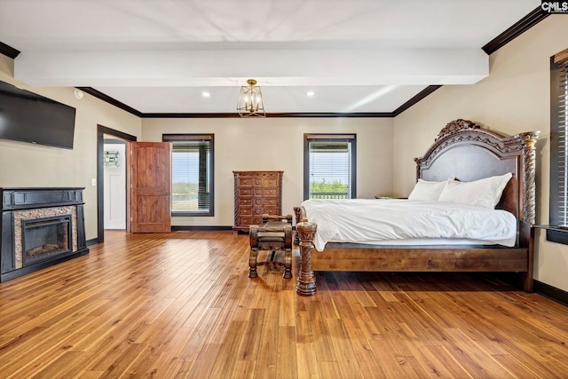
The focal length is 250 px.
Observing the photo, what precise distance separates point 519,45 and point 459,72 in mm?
544

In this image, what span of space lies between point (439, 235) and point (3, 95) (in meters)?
5.14

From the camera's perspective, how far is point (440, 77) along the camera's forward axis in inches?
122

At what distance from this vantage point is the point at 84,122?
423 cm

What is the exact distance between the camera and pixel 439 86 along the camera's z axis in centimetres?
398

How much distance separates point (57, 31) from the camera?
8.80 feet

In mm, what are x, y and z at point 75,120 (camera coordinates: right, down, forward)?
(-3399, -1131, 4035)

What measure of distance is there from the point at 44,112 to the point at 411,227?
489 centimetres

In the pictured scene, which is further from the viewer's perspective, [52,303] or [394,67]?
[394,67]

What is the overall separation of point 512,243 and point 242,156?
482 cm

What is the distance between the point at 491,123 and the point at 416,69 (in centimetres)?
112

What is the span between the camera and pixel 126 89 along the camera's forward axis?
4.26m

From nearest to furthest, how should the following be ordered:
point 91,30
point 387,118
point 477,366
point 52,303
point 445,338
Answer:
point 477,366 → point 445,338 → point 52,303 → point 91,30 → point 387,118

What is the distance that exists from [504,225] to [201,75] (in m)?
3.73

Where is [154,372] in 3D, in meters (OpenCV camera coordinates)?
(-0.72, 1.02, 1.37)

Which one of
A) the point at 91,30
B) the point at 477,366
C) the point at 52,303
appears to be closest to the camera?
the point at 477,366

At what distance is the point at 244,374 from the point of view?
4.45 ft

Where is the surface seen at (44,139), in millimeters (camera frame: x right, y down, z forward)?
(-3296, -685, 3404)

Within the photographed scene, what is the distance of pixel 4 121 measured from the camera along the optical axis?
9.59 feet

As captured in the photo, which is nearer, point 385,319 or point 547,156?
point 385,319

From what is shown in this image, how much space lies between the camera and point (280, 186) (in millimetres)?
5355

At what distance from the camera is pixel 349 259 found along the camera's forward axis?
2477mm

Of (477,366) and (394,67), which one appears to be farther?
(394,67)
